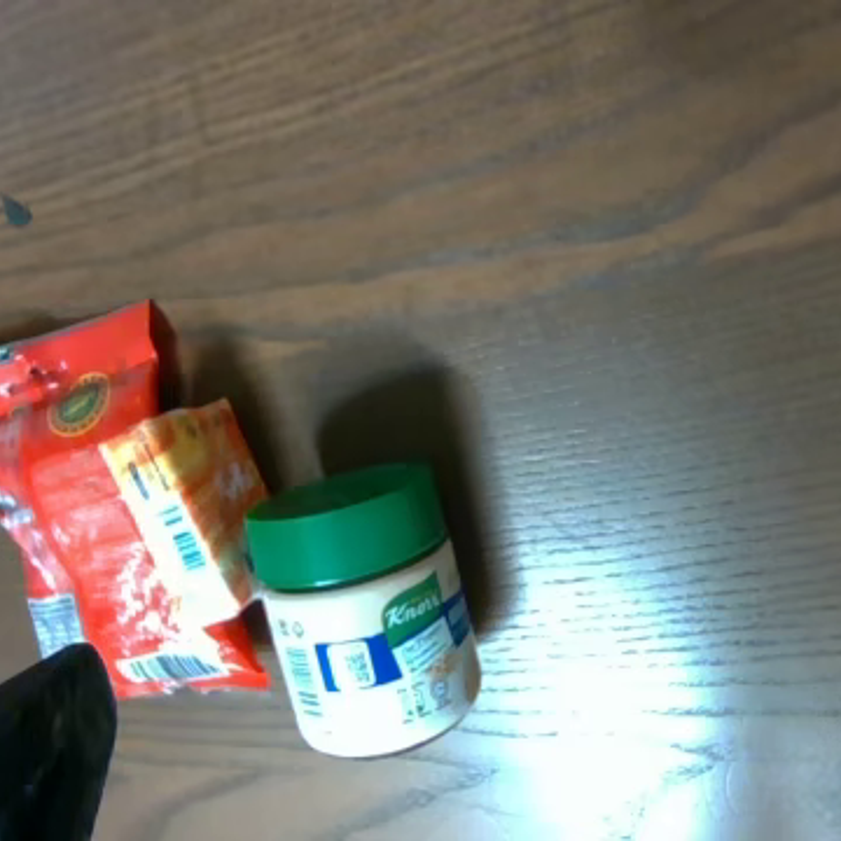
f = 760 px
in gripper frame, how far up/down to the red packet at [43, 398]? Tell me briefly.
You'd move 50 mm down.
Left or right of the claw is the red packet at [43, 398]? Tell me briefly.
Going by the photo, left.
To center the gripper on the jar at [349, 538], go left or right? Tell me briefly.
I'd say left.
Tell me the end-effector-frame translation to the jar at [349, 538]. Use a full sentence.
The gripper should go 39 mm left, 58 mm down and 122 mm forward.
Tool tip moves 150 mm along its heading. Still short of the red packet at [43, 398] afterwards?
Yes.
